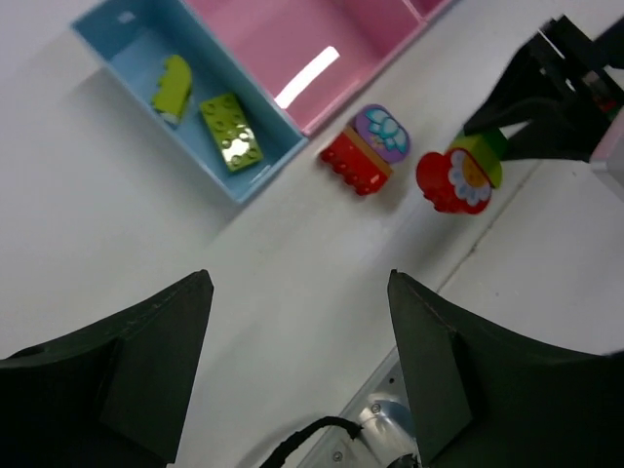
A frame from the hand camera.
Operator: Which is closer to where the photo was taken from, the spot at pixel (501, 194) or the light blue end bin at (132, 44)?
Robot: The light blue end bin at (132, 44).
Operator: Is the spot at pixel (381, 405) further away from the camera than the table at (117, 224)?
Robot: Yep.
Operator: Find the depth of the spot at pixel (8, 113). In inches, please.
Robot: Roughly 12.0 inches.
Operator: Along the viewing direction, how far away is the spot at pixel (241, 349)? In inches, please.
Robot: Roughly 14.1 inches.
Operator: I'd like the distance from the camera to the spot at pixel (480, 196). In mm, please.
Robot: Roughly 318 millimetres.
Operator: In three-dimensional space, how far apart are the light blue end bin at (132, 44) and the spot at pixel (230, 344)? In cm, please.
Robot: Roughly 27.9 centimetres.
